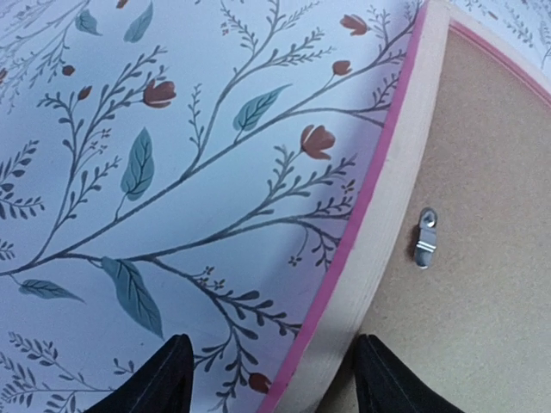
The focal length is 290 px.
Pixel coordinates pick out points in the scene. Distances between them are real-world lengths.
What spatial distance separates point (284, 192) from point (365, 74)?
71 mm

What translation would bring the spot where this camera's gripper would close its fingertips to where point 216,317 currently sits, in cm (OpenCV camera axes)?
(-2.2, -0.7, 1.3)

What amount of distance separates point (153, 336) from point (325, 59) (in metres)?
0.144

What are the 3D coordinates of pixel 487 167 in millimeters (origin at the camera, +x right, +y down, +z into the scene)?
(103, -17, 115)

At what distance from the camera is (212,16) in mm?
129

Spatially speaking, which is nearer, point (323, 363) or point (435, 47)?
point (323, 363)

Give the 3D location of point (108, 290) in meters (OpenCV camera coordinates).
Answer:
(-0.068, 0.037, 0.105)

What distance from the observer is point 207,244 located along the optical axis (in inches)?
4.36

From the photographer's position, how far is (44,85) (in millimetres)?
119

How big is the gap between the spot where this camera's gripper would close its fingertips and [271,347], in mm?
13

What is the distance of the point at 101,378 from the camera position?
0.098 meters

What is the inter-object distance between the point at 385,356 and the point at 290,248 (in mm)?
54

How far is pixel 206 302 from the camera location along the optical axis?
10.7 centimetres

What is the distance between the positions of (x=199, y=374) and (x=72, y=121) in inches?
5.08

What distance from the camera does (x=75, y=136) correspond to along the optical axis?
11.5 centimetres

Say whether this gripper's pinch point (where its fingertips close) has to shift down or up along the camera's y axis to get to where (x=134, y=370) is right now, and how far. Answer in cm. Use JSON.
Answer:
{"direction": "down", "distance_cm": 1.9}

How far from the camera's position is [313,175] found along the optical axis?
117 millimetres

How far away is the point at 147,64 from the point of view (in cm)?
12.3

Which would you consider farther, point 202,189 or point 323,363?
point 202,189

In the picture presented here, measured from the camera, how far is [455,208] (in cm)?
11.0

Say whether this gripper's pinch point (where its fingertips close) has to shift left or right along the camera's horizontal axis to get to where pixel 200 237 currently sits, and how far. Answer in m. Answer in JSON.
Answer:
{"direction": "left", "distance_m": 0.029}

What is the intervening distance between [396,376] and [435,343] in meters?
0.051

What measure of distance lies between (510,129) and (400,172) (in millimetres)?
89

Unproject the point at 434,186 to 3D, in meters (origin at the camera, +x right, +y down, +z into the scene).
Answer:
(0.068, -0.007, 0.110)
